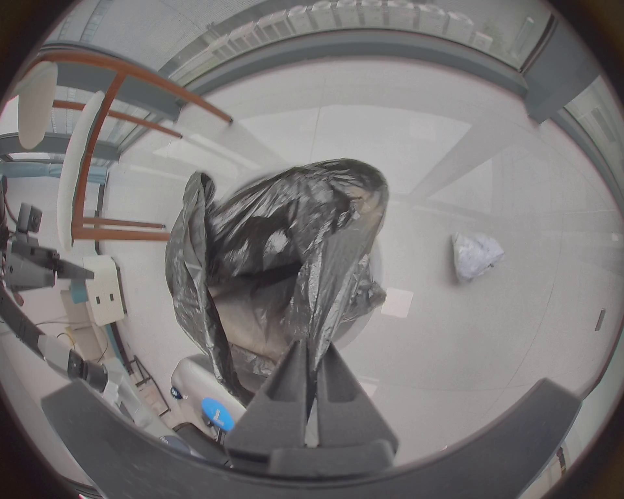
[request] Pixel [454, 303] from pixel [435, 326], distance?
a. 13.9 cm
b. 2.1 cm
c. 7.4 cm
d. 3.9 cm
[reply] c. 7.4 cm
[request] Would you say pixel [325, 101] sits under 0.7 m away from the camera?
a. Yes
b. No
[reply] a. Yes
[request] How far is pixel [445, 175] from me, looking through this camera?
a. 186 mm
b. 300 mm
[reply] b. 300 mm
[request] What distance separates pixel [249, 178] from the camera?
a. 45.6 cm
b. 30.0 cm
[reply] a. 45.6 cm
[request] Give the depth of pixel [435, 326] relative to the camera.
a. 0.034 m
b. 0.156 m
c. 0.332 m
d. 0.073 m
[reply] c. 0.332 m
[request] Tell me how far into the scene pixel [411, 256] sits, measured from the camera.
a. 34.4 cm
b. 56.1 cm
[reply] a. 34.4 cm
